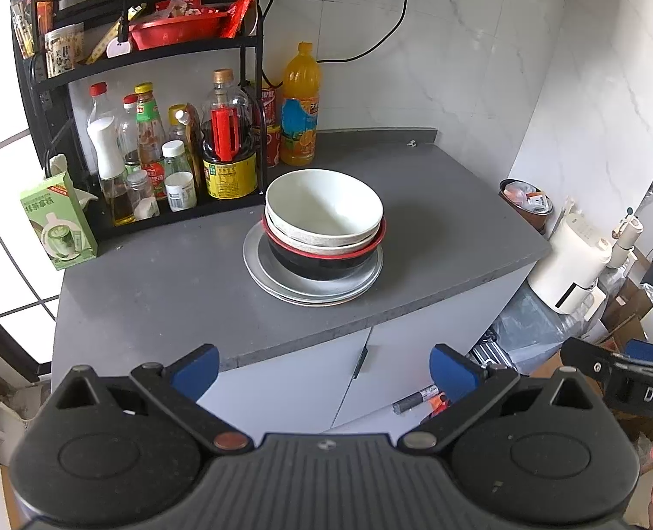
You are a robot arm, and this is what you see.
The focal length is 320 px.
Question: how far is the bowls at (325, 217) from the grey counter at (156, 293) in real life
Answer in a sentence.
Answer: The vector from the grey counter at (156, 293) to the bowls at (325, 217) has a length of 27.9 cm.

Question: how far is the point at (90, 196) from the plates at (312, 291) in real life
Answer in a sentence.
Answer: The vector from the plates at (312, 291) to the point at (90, 196) has a length of 46.2 cm.

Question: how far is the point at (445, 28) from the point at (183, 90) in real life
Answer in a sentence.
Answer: The vector from the point at (183, 90) to the point at (445, 28) has a length of 68.2 cm.

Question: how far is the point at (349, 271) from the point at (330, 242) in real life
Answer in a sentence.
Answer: The vector from the point at (330, 242) to the point at (349, 271) has a length of 6.6 cm.

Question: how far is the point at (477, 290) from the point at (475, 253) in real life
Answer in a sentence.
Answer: The vector from the point at (475, 253) to the point at (477, 290) has a length of 7.2 cm.

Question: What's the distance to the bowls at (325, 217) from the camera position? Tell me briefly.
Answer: The bowls at (325, 217) sit 47.9 cm from the camera.

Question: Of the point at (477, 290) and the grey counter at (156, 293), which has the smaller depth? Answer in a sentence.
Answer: Of the grey counter at (156, 293) and the point at (477, 290), the one nearer the lens is the grey counter at (156, 293).

